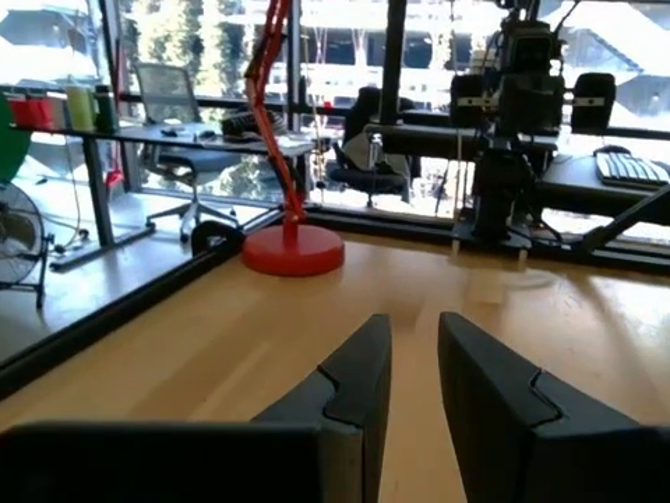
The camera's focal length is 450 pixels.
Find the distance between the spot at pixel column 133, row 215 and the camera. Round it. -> ~3.5 metres
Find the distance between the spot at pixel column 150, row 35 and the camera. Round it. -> ~3.2 metres
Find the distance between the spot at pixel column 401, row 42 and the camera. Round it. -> ~1.1 metres
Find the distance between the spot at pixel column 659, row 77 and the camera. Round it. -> ~2.2 metres
